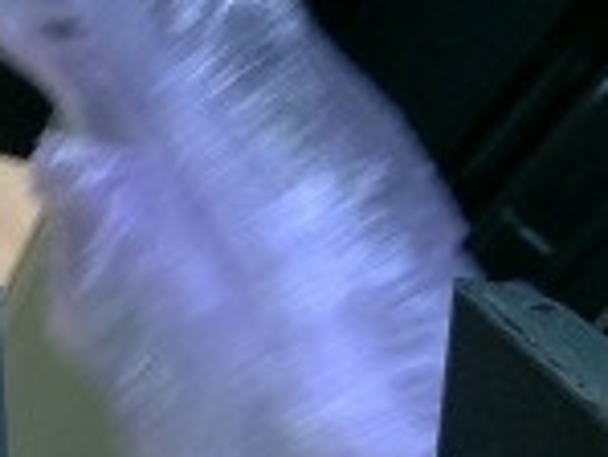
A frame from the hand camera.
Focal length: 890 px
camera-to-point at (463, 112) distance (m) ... 1.69
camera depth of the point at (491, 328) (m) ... 0.09
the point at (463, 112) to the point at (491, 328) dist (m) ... 1.63
